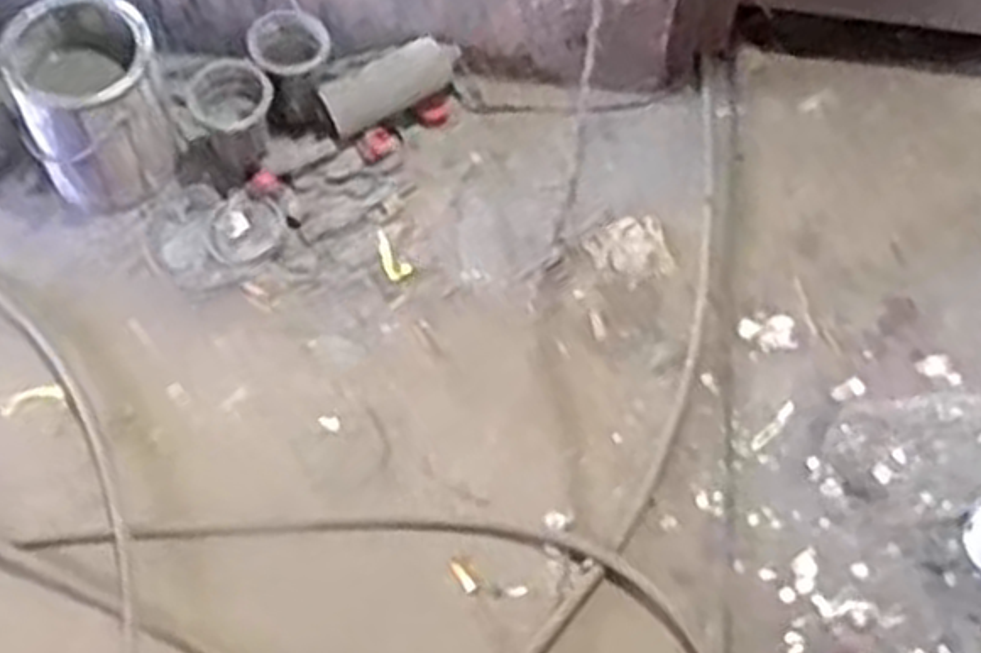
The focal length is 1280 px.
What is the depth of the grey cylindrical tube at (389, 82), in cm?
165.0
